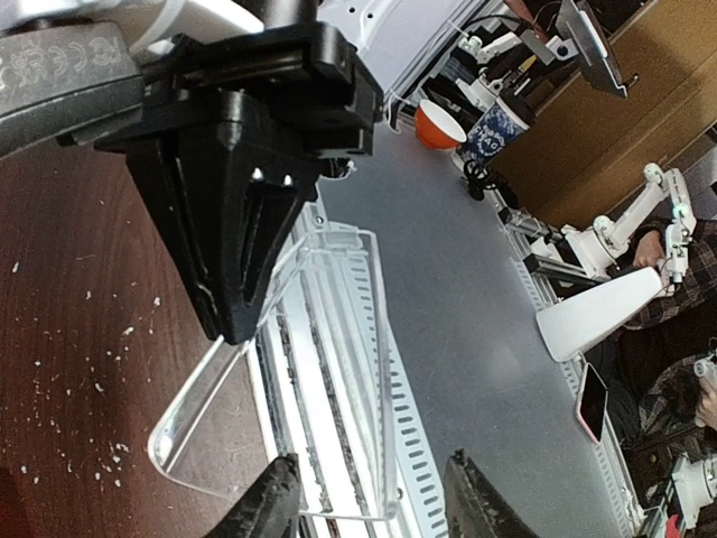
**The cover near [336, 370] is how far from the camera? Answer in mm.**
The camera is 308 millimetres from the cover near [336, 370].

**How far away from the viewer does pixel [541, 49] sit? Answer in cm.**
About 59.1 centimetres.

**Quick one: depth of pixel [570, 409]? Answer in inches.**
Pixel [570, 409] sits about 19.1 inches away.

